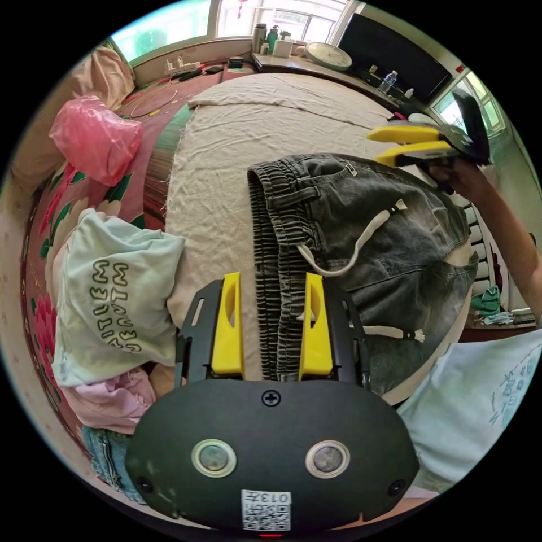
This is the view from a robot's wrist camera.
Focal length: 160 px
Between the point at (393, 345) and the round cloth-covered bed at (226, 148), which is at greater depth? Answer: the round cloth-covered bed at (226, 148)
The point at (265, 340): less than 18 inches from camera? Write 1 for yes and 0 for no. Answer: 1
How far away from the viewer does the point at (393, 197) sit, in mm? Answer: Around 278 millimetres.
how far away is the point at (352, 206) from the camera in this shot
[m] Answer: It's roughly 0.242 metres from the lens.
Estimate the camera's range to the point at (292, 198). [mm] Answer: It's about 216 millimetres away.
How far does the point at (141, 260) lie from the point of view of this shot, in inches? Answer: Looks like 7.1 inches.
